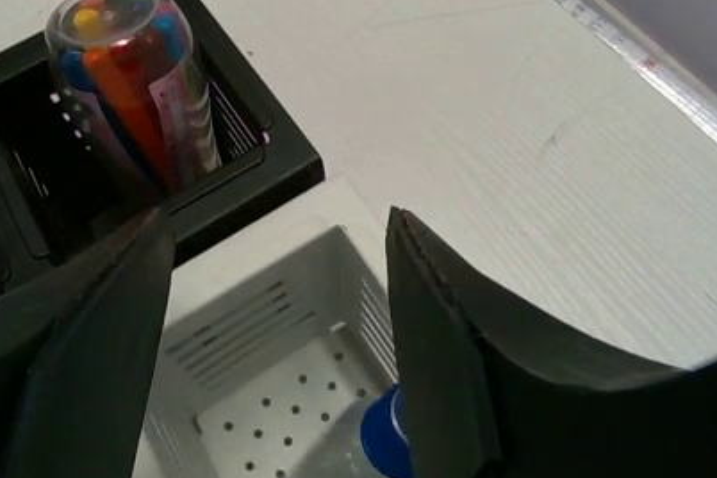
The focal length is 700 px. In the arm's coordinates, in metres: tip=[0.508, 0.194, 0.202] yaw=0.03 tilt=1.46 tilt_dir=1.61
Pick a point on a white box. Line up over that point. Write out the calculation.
White box: at (277, 325)
Going straight down, the gripper lands at: (317, 404)
Error right in the image ≈ -0.012 m
Error up in the image ≈ 0.015 m
Image right, in the arm's axes = (cos(yaw), sin(yaw)) = (cos(0.03), sin(0.03)) = (1.000, 0.030)
Image up, in the arm's axes = (-sin(yaw), cos(yaw)) = (-0.030, 1.000)
Move = error right × image right + error up × image up = -0.012 × (1.000, 0.030) + 0.015 × (-0.030, 1.000) = (-0.012, 0.015) m
Goal = tip + move = (0.508, 0.194) + (-0.012, 0.015) = (0.496, 0.209) m
Distance to move = √((-0.012)² + 0.015²) = 0.019 m
Lined up before the move (within 0.02 m)? 0.019 < 0.02, so yes
